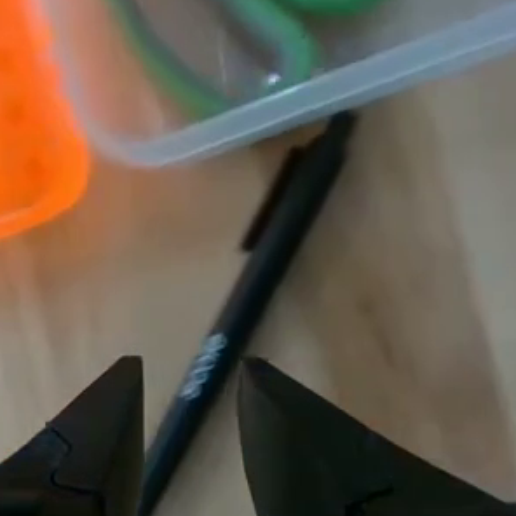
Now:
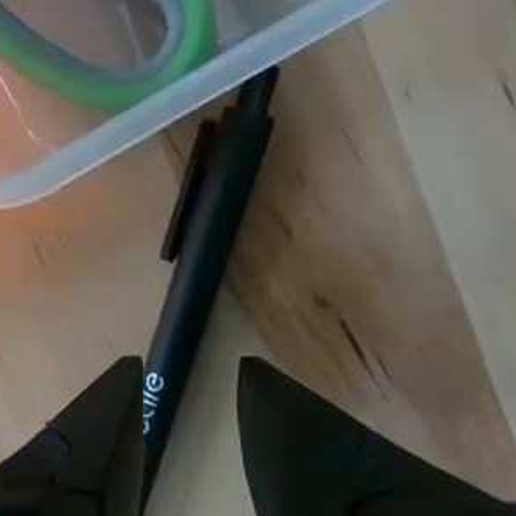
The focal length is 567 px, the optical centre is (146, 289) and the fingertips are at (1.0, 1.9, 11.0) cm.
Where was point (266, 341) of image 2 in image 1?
[314, 331]
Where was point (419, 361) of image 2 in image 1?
[439, 374]
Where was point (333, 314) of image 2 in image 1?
[373, 319]
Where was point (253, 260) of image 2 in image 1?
[313, 263]
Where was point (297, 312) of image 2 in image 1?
[342, 313]
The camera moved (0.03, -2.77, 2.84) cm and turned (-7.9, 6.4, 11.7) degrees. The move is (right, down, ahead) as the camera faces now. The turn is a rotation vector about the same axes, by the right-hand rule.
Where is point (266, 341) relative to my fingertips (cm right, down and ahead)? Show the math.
Match in image 1: (314, 331)
Lens distortion: small
Corrected for the turn = (314, 331) rotated by (7.9, -6.4, -11.7) degrees = (245, 225)
Disparity in y = 225 - 341 = -116 px
Pixels from centre = 225 - 289 = -64 px
Depth = (focal length * move down - pixels from centre * move ahead) / disparity = (567 * (-2.77) - (-64) * 2.84) / (-116) = (-1570.59 - (-181.76)) / (-116) = -1388.83 / (-116) = 12.0 cm
Right of the camera = (x - centre x) * depth / focal length = (266 - 146) * 12.0 / 567 = 2.5 cm
Down from the camera = (y - centre y) * depth / focal length = (341 - 289) * 12.0 / 567 = 1.1 cm
Offset = (right, down, depth) - fingertips = (2.5, 1.1, 12.0) - (1.0, 1.9, 11.0) = (1.5, -0.8, 1.0) cm
Between the fingers? maybe
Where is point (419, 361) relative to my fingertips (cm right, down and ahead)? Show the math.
Match in image 1: (439, 374)
Lens distortion: small
Corrected for the turn = (439, 374) rotated by (7.9, -6.4, -11.7) degrees = (365, 242)
Disparity in y = 242 - 361 = -119 px
Pixels from centre = 242 - 289 = -47 px
Depth = (focal length * move down - pixels from centre * move ahead) / disparity = (567 * (-2.77) - (-47) * 2.84) / (-119) = (-1570.59 - (-133.48)) / (-119) = -1437.11 / (-119) = 12.1 cm
Right of the camera = (x - centre x) * depth / focal length = (419 - 146) * 12.1 / 567 = 5.8 cm
Down from the camera = (y - centre y) * depth / focal length = (361 - 289) * 12.1 / 567 = 1.5 cm
Offset = (right, down, depth) - fingertips = (5.8, 1.5, 12.1) - (1.0, 1.9, 11.0) = (4.8, -0.4, 1.1) cm
Between the fingers? maybe
